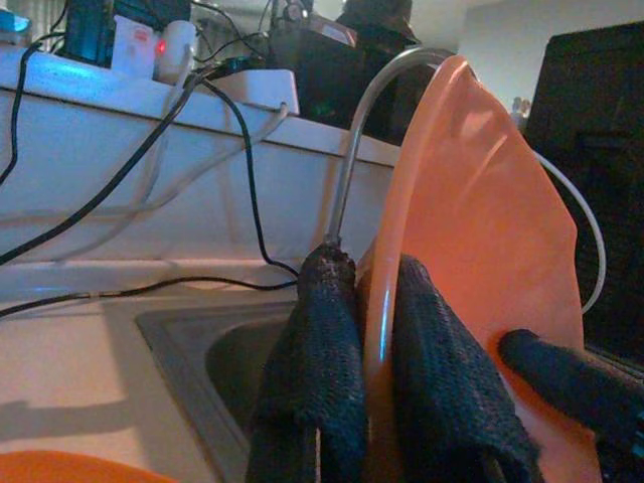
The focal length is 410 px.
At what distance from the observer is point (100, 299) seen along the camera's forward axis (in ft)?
1.454

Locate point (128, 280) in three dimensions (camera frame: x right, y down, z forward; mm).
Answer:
(-222, 35, 466)

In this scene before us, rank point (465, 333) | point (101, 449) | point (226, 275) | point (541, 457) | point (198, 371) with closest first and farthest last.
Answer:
point (465, 333) → point (541, 457) → point (101, 449) → point (198, 371) → point (226, 275)

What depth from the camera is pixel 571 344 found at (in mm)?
194

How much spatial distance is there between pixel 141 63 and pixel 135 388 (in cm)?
35.2

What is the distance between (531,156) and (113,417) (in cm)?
30.0

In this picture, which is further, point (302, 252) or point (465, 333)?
point (302, 252)

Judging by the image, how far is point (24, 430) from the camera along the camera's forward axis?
10.03 inches

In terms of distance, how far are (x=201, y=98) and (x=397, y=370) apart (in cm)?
44.5

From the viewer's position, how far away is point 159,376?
33.7 centimetres

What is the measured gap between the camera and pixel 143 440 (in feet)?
0.871

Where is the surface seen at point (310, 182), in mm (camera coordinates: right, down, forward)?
(-16, -96, 580)

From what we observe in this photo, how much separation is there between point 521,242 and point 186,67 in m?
0.382

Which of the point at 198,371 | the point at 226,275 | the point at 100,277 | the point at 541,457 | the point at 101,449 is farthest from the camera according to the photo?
the point at 226,275

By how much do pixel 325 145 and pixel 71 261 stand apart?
341 millimetres

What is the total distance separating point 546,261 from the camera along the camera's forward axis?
0.618 feet

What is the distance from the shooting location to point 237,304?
19.84 inches

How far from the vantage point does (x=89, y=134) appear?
400 millimetres

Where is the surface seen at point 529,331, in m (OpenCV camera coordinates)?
(0.099, 0.039, 0.191)

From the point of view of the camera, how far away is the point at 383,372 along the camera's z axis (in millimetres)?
67

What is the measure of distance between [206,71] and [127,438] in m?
0.401

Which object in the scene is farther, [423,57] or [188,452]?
[423,57]

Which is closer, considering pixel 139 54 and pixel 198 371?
pixel 198 371
